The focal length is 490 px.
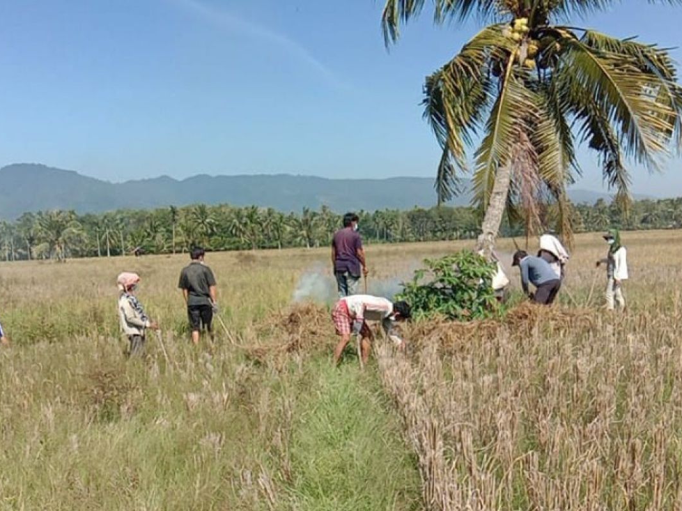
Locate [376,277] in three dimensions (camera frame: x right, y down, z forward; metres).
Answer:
(1.28, 0.80, 17.55)

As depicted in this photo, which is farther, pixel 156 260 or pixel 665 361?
pixel 156 260

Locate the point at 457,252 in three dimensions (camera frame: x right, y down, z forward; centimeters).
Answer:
(167, -4, 702)

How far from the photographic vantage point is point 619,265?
26.1 feet

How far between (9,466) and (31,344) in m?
5.63

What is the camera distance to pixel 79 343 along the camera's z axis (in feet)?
23.8

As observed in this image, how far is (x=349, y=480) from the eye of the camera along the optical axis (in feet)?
9.73

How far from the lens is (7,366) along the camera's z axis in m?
5.93

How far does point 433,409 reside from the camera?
3.42 m

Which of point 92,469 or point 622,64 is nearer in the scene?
point 92,469

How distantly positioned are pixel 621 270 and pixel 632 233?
61262 mm

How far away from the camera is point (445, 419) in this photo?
321 cm

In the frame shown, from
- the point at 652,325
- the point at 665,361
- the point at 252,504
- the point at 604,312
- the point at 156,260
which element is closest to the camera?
the point at 252,504

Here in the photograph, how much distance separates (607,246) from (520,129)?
1163 inches

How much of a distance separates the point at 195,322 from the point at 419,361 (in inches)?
152

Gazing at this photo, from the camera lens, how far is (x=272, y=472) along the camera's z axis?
3064 millimetres

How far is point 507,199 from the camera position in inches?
336

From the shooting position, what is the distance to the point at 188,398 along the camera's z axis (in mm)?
4364

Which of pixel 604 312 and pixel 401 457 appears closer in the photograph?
pixel 401 457

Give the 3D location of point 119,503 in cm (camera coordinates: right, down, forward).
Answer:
(-133, 148, 288)

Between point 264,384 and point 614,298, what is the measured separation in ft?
21.2

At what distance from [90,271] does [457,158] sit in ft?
93.3

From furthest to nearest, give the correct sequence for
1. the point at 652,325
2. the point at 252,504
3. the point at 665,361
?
the point at 652,325 > the point at 665,361 > the point at 252,504
